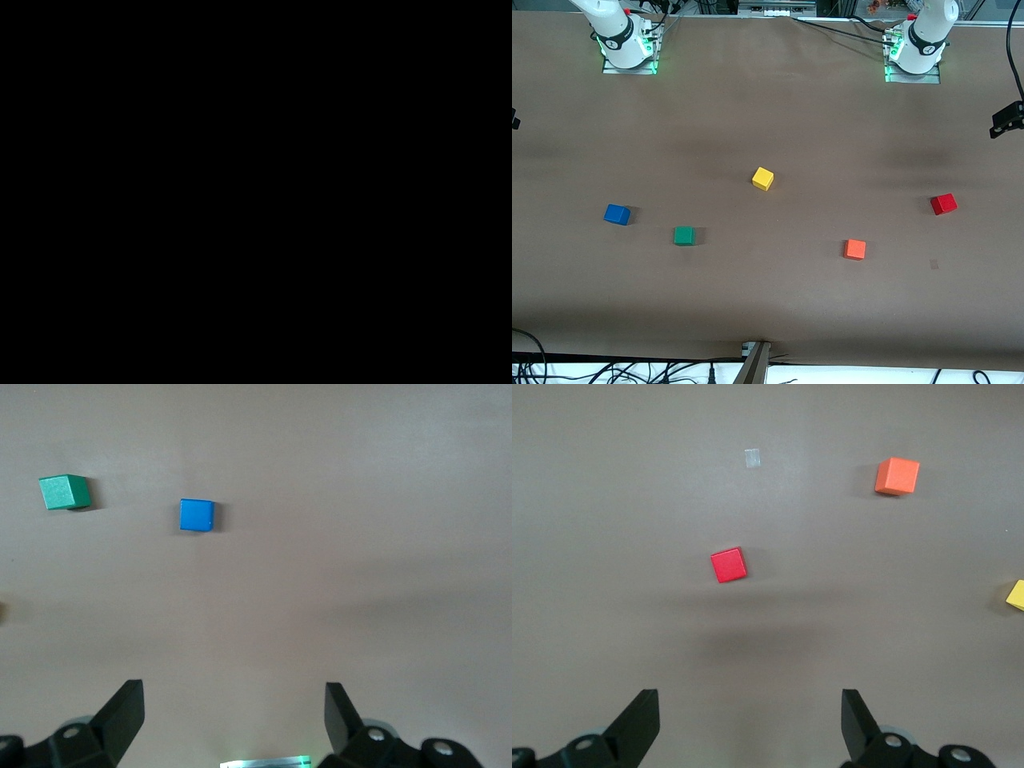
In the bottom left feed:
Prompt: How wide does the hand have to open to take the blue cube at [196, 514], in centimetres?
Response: 5.6

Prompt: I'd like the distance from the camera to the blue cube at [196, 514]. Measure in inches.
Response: 19.7

